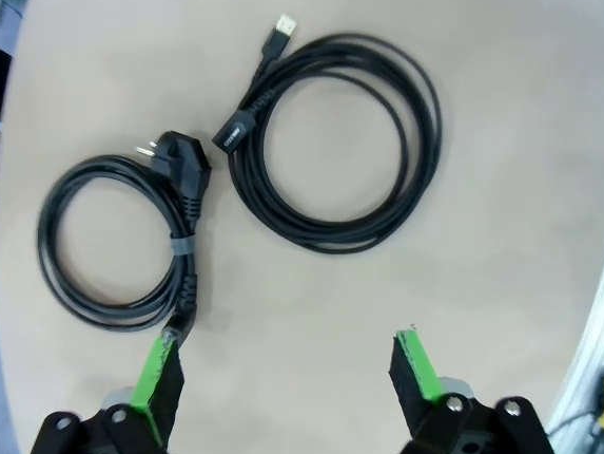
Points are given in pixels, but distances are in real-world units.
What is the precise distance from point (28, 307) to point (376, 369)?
0.34 m

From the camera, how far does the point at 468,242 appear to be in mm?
282

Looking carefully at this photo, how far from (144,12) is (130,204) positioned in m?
0.16

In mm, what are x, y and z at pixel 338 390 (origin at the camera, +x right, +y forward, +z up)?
(32, 303, -138)

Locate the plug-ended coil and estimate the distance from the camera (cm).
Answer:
(187, 258), 27.5 cm

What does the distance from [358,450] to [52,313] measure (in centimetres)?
32.0

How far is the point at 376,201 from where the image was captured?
0.28m

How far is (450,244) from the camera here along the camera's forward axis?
0.929ft

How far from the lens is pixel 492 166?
0.27m

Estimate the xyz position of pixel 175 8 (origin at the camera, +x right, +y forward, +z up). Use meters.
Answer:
(-0.102, 0.266, 0.180)

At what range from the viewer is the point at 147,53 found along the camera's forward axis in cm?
27.2

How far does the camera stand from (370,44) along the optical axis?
0.27m

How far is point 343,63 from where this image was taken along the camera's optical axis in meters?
0.26

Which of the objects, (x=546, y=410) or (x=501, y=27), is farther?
(x=546, y=410)

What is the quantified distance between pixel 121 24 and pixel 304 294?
0.899ft

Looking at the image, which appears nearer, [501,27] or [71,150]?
[501,27]

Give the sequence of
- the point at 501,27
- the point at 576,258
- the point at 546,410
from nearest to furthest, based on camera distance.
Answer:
the point at 501,27
the point at 576,258
the point at 546,410

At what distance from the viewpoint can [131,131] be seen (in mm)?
281
